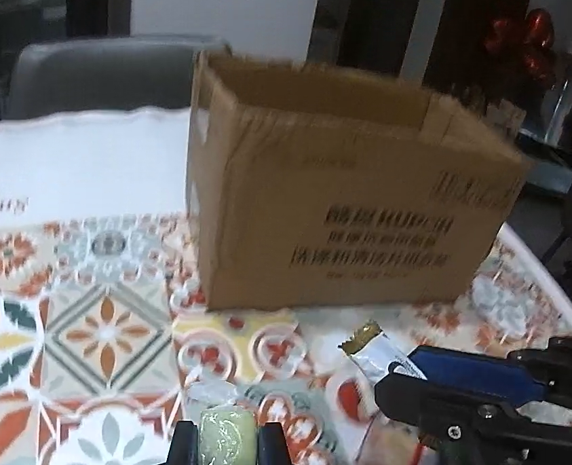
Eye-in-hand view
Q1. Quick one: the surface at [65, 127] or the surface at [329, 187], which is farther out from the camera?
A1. The surface at [65, 127].

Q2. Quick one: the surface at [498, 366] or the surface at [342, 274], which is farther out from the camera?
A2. The surface at [342, 274].

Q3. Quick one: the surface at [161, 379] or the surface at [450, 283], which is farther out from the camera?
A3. The surface at [450, 283].

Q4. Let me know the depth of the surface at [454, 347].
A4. 32.5cm.

